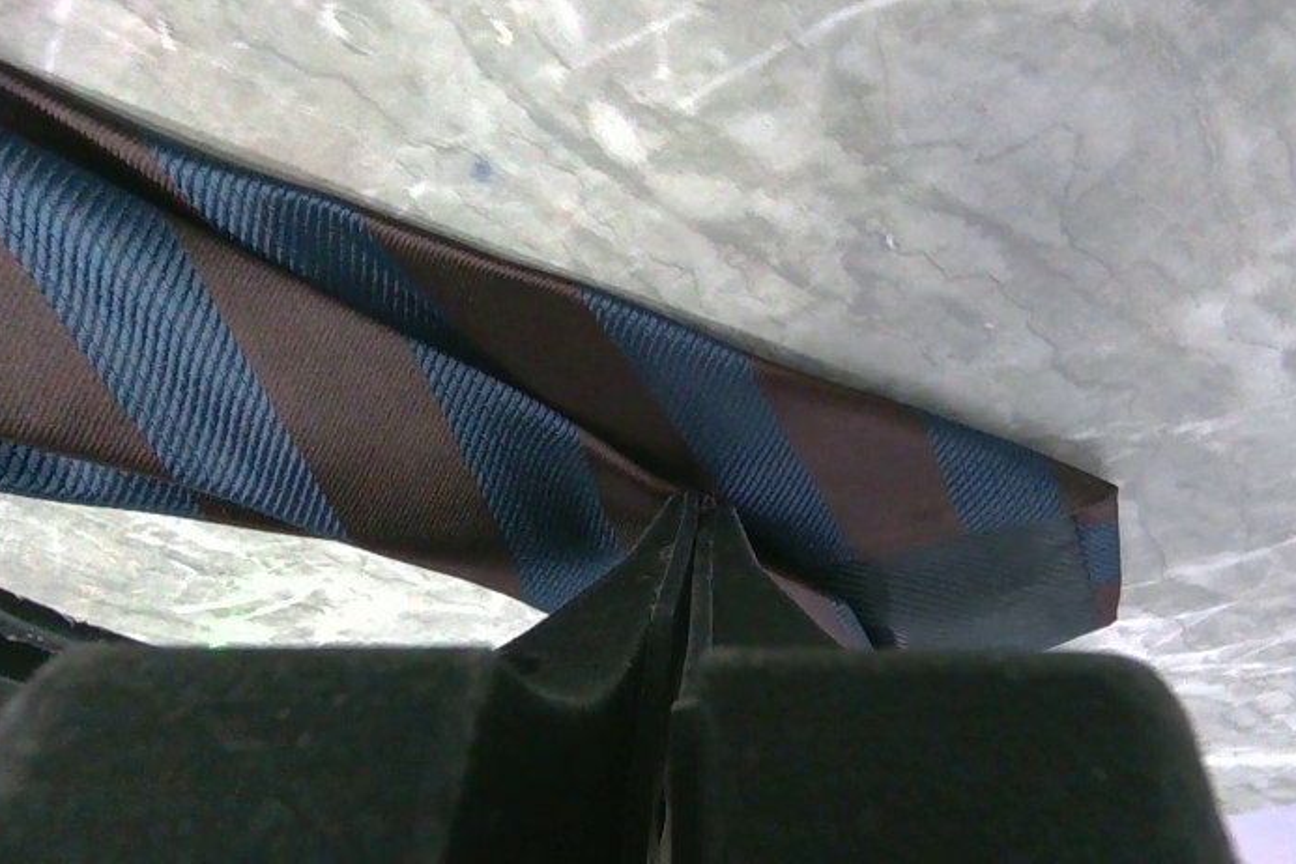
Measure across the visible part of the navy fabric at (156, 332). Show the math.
Real size ≈ 7.6 cm
Endpoints: (5, 131), (304, 530)
Apparent size = √((304 − 5)² + (530 − 131)²) = 499 px
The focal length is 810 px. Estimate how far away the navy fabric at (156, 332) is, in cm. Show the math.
Distance = focal length × real size ÷ apparent size = 810 × 7.6 ÷ 499 = 12.3 cm
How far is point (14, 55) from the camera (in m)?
0.101
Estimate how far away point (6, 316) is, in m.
0.122
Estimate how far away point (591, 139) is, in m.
0.108
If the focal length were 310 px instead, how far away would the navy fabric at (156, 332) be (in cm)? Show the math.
Distance = focal length × real size ÷ apparent size = 310 × 7.6 ÷ 499 = 4.7 cm
